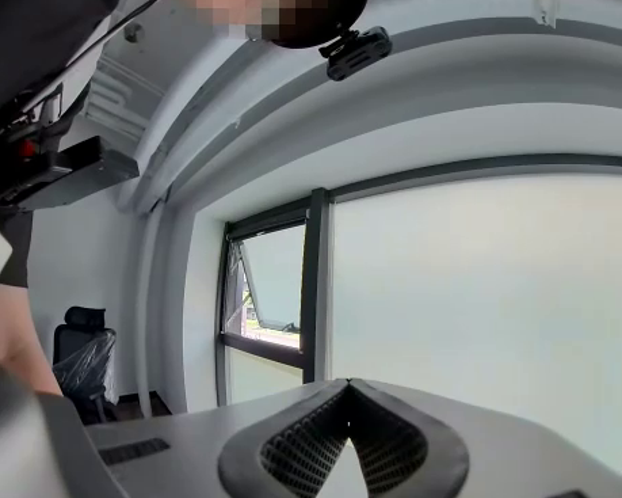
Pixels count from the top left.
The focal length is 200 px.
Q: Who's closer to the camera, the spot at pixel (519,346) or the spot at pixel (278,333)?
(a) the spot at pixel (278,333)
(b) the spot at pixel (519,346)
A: (b) the spot at pixel (519,346)
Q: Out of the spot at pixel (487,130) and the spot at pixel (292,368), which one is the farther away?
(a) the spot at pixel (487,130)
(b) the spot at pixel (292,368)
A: (b) the spot at pixel (292,368)
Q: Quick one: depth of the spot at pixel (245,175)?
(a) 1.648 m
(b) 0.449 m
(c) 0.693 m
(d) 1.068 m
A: (d) 1.068 m
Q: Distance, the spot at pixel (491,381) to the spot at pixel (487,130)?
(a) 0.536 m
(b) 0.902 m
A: (b) 0.902 m
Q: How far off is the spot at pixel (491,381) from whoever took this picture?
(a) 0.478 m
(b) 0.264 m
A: (a) 0.478 m
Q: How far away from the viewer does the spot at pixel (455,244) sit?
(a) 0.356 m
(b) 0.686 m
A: (b) 0.686 m
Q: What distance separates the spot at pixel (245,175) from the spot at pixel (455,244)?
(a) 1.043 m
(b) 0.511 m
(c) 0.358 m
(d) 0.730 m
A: (a) 1.043 m
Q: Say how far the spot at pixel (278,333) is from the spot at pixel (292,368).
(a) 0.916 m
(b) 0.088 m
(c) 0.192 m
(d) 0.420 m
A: (d) 0.420 m
